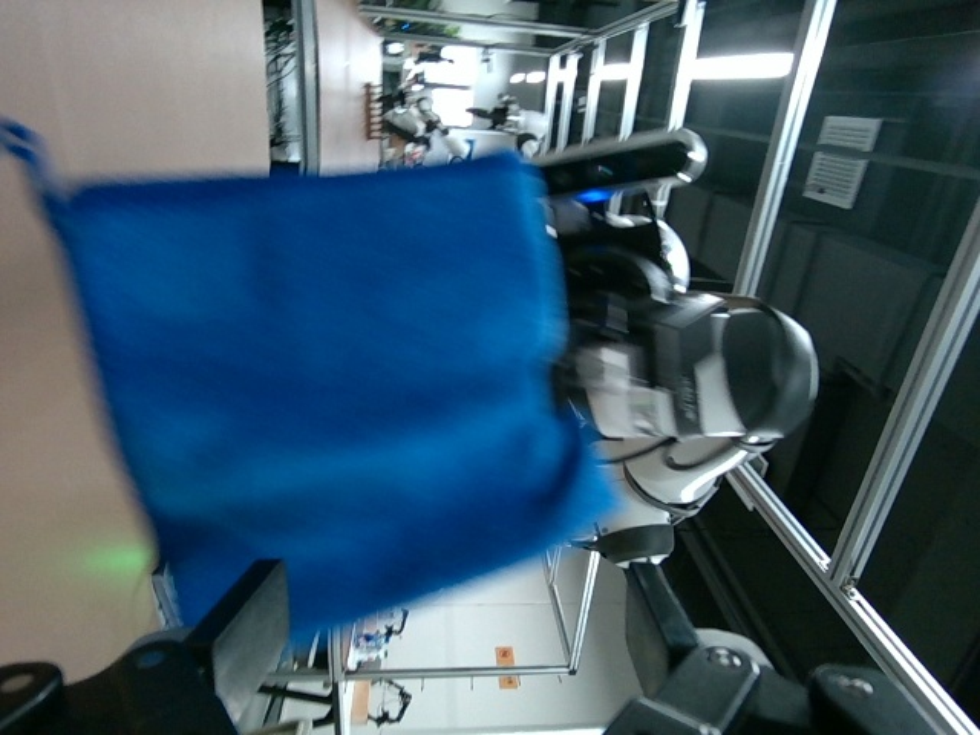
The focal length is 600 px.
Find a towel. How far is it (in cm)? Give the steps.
Location: (322, 383)
Endpoints: (102, 397), (549, 239)
Span in pixels = sqrt((549 - 102)^2 + (397 - 239)^2) = 474 px
True span: about 12.6 cm
Distance from the camera = focal length * true span / span in pixels = 600 * 12.6 / 474 = 15.9 cm
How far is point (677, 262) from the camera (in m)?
0.294
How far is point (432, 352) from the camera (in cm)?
16.9
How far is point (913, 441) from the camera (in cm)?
100.1
